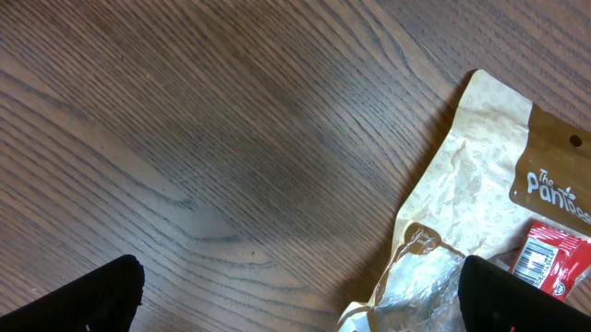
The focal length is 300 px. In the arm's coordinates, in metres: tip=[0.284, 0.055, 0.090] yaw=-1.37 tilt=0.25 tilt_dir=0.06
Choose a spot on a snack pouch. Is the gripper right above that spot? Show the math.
Snack pouch: pixel (505, 179)
Where the gripper would land: (288, 187)
Gap right in the image: about 0.122 m
Gap up in the image: about 0.012 m
Image right, in the arm's axes = (cos(yaw), sin(yaw)) = (cos(-1.37), sin(-1.37)) = (0.199, -0.980)
Image up, in the arm's axes = (-sin(yaw), cos(yaw)) = (0.980, 0.199)
Move = gap right * image right + gap up * image up = 0.122 * (0.199, -0.980) + 0.012 * (0.980, 0.199) = (0.036, -0.117) m
Goal = tip + move = (0.284, 0.055) + (0.036, -0.117) = (0.320, -0.062) m
Distance to move = sqrt(0.036^2 + (-0.117)^2) = 0.122 m
Lined up (within 0.02 m)? 0.122 >= 0.02, so no
